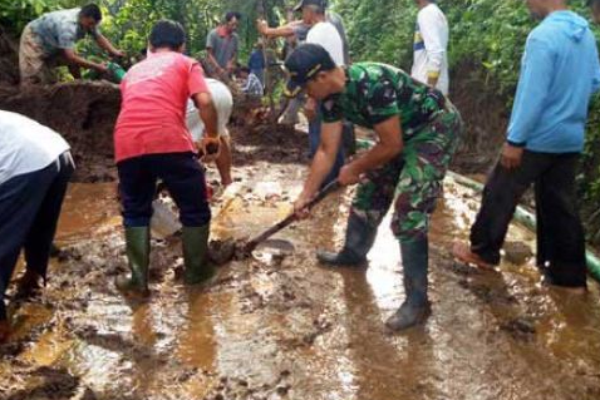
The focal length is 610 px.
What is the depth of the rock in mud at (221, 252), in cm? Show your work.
Opposite edges: (209, 251), (236, 251)
Actual size: about 18.6 cm
Size in pixels = 236 - 209 = 27 px
Depth = focal length * actual size / size in pixels = 610 * 18.6 / 27 = 420.2 cm
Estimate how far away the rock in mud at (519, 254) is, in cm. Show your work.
Opposite edges: (501, 254), (533, 255)
Actual size: about 21.9 cm
Size in pixels = sqrt((533 - 501)^2 + (255 - 254)^2) = 32 px
Depth = focal length * actual size / size in pixels = 610 * 21.9 / 32 = 417.5 cm
